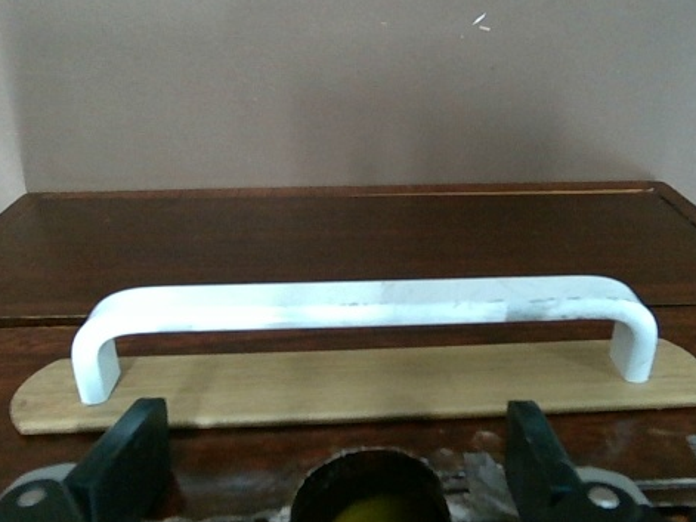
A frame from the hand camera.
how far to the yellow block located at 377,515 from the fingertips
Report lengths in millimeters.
around 29 millimeters
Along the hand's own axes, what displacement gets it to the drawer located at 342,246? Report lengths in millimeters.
left 4 millimeters, up 41 millimeters, forward 92 millimeters
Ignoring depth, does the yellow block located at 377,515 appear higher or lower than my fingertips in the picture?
lower
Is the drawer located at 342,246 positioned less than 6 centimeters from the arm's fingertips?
no
